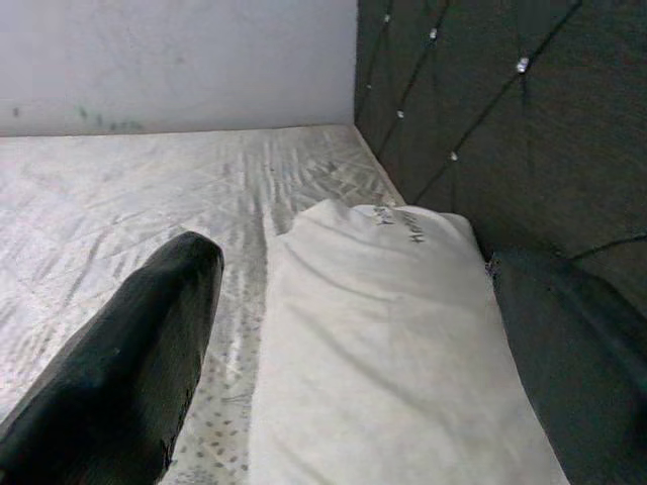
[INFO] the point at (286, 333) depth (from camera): 0.45 m
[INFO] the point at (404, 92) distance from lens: 0.85 m
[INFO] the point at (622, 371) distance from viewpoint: 0.06 m
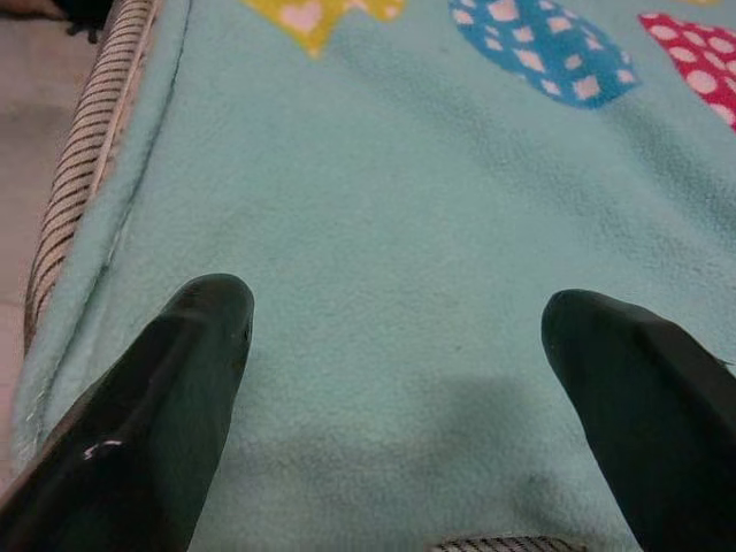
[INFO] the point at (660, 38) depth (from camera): 0.30 m
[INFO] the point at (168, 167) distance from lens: 0.14 m
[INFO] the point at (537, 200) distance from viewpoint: 0.18 m
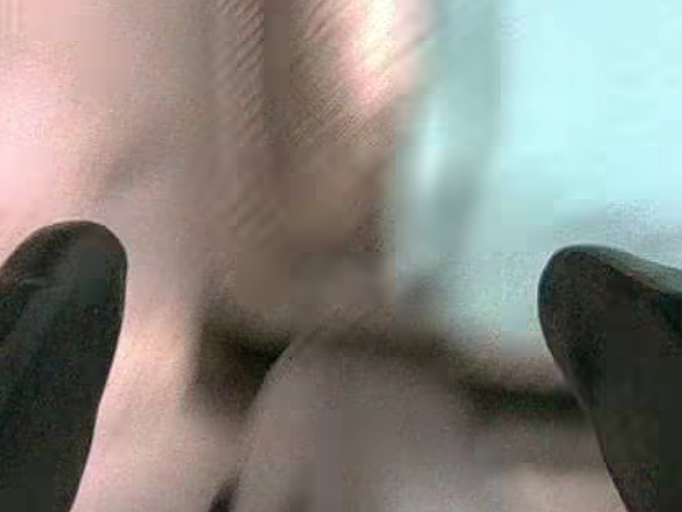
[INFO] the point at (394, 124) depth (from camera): 0.18 m
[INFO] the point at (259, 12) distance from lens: 0.26 m
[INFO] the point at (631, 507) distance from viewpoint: 0.09 m
